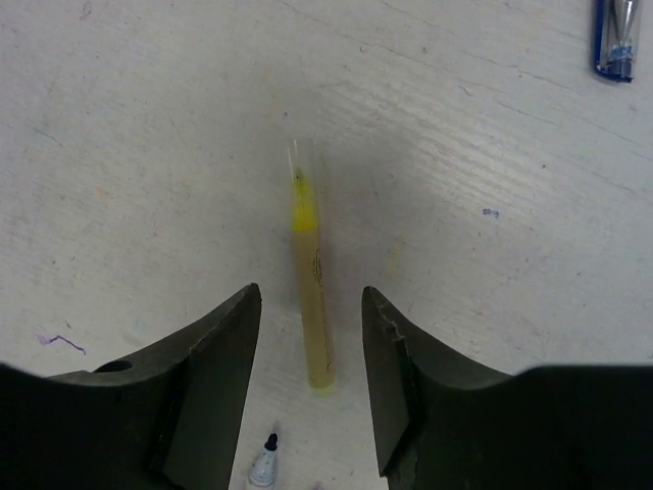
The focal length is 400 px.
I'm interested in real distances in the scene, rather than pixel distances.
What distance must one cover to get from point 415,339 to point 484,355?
0.350 feet

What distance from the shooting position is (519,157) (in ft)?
0.535

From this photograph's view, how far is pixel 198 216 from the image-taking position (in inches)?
7.35

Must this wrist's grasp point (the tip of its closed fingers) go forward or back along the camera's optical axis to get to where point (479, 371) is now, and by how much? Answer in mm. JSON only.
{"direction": "back", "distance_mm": 75}

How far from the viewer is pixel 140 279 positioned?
198 mm

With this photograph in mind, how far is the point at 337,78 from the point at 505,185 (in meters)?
0.083

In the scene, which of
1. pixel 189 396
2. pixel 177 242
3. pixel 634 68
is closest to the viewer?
pixel 189 396

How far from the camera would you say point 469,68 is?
0.518 ft

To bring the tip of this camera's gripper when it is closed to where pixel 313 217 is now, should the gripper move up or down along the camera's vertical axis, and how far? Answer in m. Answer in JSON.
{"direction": "up", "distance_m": 0.031}

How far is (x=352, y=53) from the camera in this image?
162 mm

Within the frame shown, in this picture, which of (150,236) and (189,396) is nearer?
(189,396)

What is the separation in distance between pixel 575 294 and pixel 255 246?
14.4 centimetres

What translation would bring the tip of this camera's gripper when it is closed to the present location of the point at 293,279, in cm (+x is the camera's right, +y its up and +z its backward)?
(-0.9, 0.3, -3.8)

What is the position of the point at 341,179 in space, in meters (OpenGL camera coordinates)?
(0.006, 0.031, -0.174)

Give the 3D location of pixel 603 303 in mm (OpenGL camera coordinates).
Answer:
(120, -23, -172)

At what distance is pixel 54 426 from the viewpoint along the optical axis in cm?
4.4

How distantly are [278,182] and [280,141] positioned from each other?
1.8 centimetres

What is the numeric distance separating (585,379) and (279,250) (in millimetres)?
158

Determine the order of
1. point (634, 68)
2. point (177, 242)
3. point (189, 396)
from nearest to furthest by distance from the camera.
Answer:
point (189, 396), point (634, 68), point (177, 242)

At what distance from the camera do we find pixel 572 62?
153 mm

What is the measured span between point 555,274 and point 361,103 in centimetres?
11.1

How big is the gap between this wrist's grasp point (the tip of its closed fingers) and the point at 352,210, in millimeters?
47

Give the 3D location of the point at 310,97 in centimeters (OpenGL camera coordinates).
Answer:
(-0.7, 6.5, -16.8)

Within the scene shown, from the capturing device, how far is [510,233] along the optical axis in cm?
17.0

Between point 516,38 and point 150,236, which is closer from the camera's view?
point 516,38

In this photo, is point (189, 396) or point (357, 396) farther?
point (357, 396)

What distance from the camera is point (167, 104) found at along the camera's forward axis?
0.579ft
